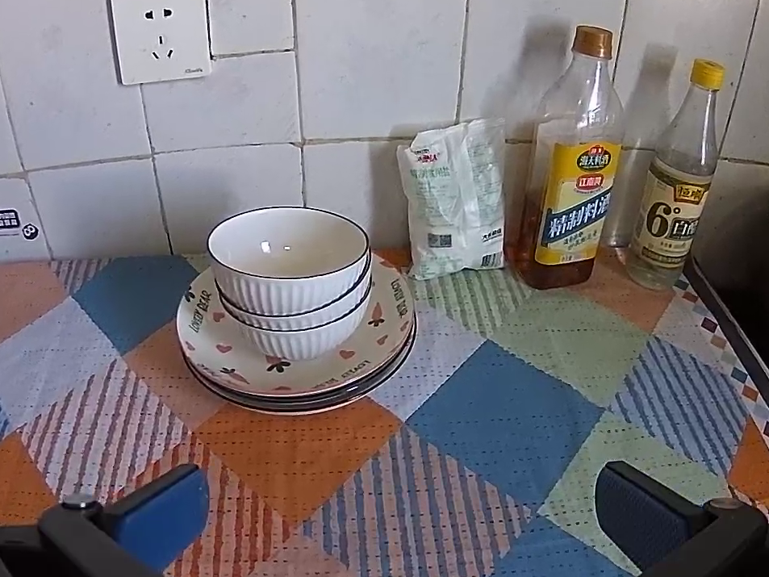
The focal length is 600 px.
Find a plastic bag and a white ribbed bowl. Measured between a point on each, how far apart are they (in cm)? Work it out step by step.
Plastic bag: pixel (450, 169), depth ≈ 52.3 cm
White ribbed bowl: pixel (280, 261), depth ≈ 49.4 cm
Difference in the image plane ≈ 16.8 cm
Depth difference = 52.3 - 49.4 = 2.9 cm
Straight-line distance = √(difference in the image plane² + depth difference²) = √(16.8² + 2.9²) = 17.0 cm
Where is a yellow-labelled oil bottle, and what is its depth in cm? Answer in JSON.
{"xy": [580, 115], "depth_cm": 47.4}
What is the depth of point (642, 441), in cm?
46.0
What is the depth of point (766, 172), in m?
0.559
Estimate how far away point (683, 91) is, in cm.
50.0
